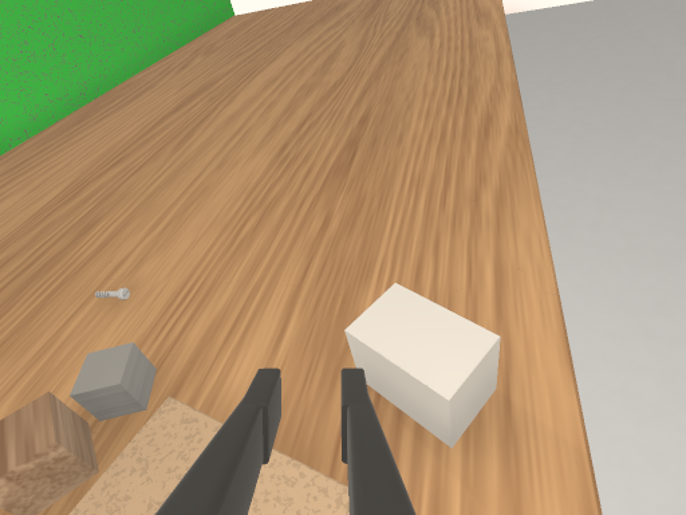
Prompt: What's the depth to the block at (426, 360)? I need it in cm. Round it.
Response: 18 centimetres

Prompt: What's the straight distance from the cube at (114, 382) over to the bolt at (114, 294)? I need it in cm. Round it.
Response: 12 centimetres

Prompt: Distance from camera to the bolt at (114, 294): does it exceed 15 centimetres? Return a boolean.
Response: true

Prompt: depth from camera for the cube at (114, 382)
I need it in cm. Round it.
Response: 23 centimetres

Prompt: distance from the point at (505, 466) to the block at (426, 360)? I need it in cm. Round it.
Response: 6 centimetres

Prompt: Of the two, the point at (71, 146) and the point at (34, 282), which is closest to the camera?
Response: the point at (34, 282)

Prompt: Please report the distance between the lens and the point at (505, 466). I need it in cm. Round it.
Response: 18 centimetres

